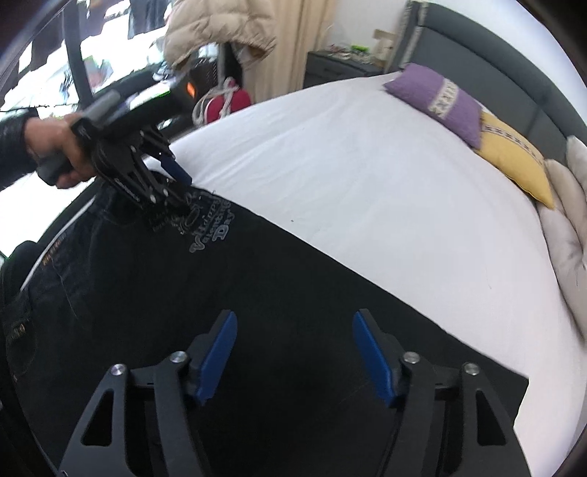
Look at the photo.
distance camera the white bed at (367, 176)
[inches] Around 12.2 inches
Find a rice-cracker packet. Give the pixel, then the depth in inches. I can't tell, because I don't see any rice-cracker packet.
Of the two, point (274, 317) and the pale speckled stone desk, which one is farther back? The camera can't see the pale speckled stone desk from here.
